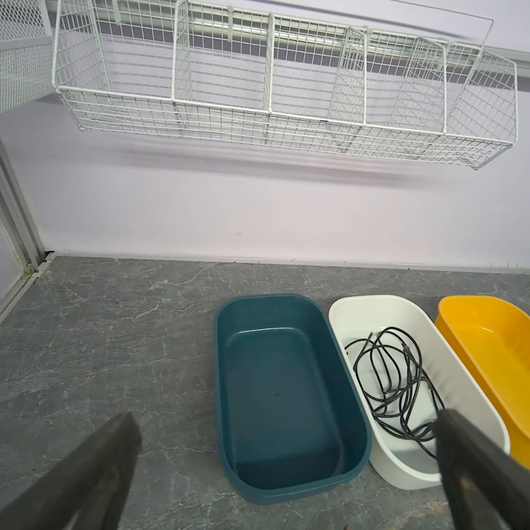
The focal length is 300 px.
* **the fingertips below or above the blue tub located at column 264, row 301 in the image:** below
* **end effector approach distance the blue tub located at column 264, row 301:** 0.33 m
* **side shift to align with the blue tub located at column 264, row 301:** 0.02 m to the left
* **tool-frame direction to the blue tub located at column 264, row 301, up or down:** down
